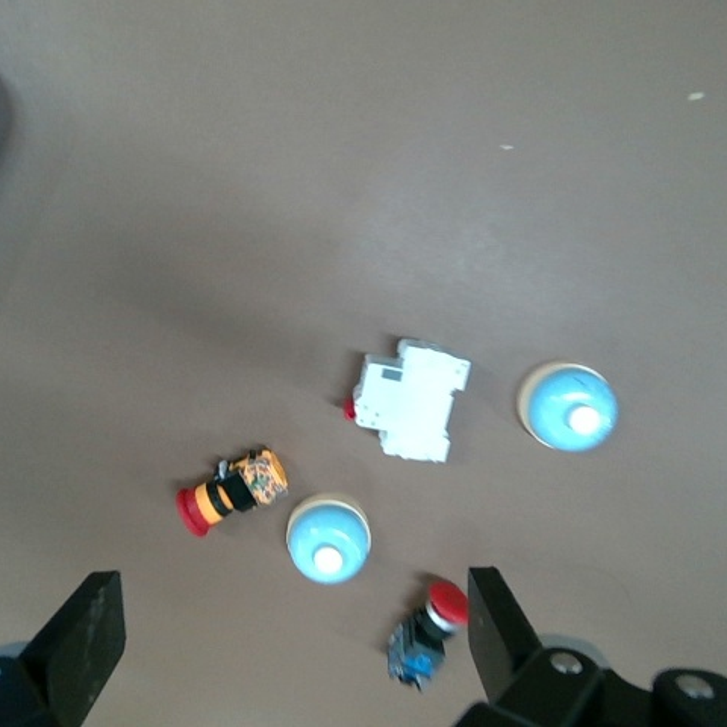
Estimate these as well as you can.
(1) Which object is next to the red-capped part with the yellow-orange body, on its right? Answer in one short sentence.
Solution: A round blue domed part with a pale rim is next to it on the right.
(2) The gripper must shift which way to line up with the red-capped switch at 427,636, left or right?
Solution: Right
(3) In the approach direction, what's the distance between the fingertips and the red-capped switch at 427,636?
Solution: 26.1 centimeters
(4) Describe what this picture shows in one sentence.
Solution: Two round blue domed parts, two push-button switches with red caps and a white plastic block-like part lie on a plain surface, with dark gripper fingers at the bottom edge.
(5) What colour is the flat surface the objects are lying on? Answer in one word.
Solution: Grey
